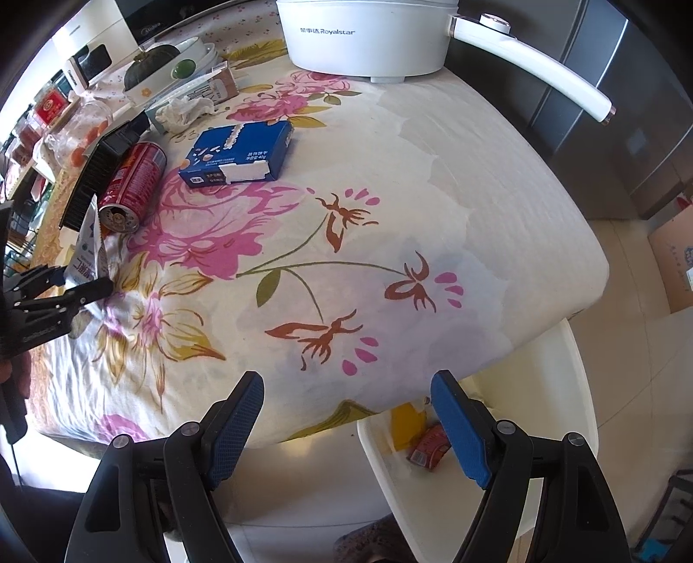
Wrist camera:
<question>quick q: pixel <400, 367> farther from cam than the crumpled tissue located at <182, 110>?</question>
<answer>no</answer>
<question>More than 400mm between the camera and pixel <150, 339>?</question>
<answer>no</answer>
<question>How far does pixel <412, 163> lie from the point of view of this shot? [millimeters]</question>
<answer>191mm</answer>
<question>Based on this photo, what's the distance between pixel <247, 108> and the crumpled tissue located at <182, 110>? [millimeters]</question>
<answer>79mm</answer>
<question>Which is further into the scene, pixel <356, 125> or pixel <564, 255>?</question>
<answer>pixel <356, 125></answer>
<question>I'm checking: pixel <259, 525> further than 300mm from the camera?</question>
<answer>yes</answer>
